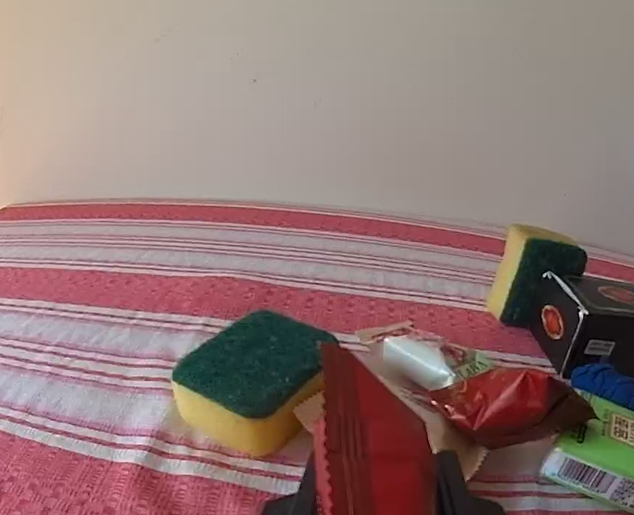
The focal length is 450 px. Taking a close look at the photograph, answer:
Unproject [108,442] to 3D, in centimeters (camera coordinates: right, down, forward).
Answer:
(-9.5, 7.5, 17.0)

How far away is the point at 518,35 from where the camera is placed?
391 mm

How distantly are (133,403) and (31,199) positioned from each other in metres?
0.45

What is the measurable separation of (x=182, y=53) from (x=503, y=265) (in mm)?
382

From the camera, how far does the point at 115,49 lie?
1.413 feet

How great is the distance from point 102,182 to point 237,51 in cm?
21.6

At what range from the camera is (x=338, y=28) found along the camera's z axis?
0.41m

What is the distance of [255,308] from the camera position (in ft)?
0.91

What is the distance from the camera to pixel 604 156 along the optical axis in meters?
0.43

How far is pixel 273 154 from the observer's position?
469mm

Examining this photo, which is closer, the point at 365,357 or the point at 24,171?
the point at 365,357

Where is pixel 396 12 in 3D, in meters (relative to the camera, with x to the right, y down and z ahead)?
(0.068, -0.250, 0.398)

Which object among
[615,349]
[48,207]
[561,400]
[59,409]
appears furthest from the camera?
[48,207]

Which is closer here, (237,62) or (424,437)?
(424,437)

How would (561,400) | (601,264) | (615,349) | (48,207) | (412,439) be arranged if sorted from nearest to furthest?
(412,439) → (561,400) → (615,349) → (601,264) → (48,207)

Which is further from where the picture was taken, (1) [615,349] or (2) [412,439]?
(1) [615,349]

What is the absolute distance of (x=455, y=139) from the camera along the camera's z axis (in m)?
0.44

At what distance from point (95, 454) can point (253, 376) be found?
0.08m

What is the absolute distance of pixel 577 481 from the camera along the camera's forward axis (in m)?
0.15

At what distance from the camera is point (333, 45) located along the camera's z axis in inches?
16.48

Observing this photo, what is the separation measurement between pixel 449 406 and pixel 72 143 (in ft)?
1.67

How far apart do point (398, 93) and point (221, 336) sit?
0.33m

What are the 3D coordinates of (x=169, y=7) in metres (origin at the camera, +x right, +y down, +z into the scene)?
(-0.163, -0.273, 0.410)
